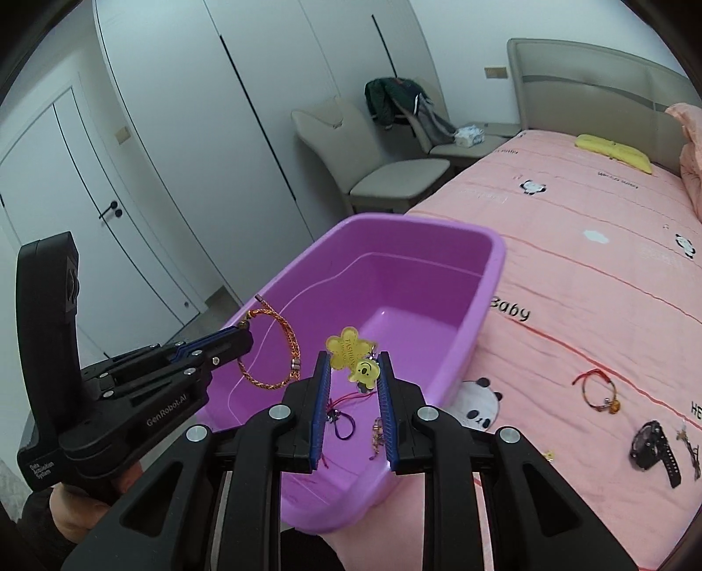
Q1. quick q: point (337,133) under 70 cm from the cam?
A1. No.

